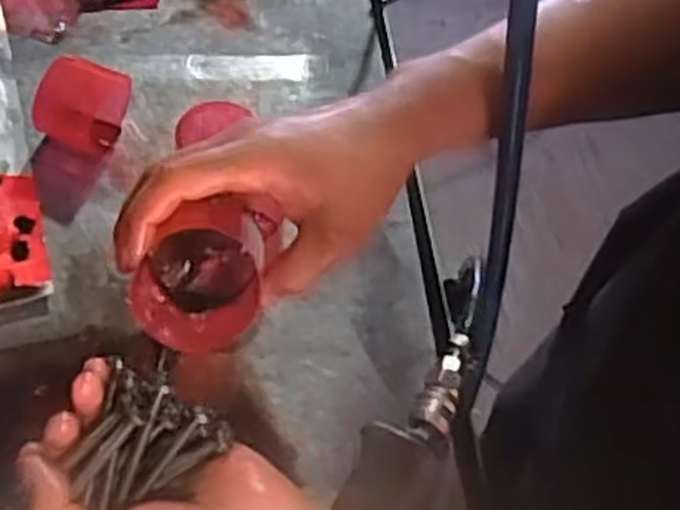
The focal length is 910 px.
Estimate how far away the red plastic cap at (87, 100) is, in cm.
69.0
